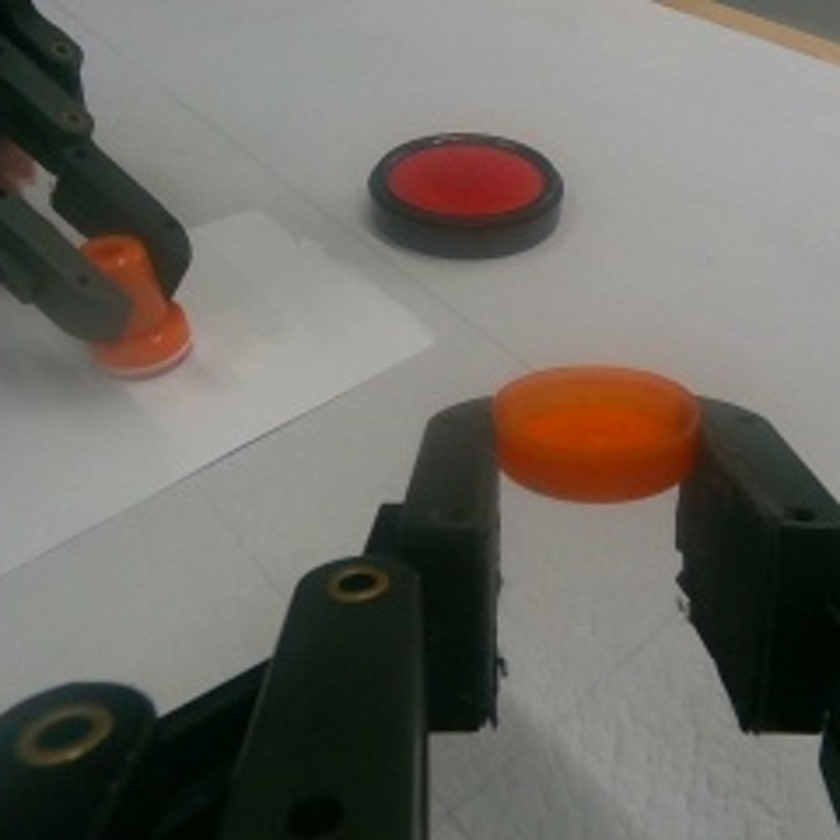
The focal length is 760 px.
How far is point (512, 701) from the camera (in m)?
0.147
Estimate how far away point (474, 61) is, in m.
0.382
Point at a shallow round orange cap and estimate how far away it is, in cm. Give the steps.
Pixel: (610, 463)
Opposite edges: (498, 435), (698, 435)
Size in pixels = 698 − 498 = 200 px
Physical size ≈ 2.4 cm
Distance from the camera = focal length × physical size ÷ size in pixels = 760 × 2.4 ÷ 200 = 9.1 cm
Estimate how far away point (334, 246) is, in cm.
25.6
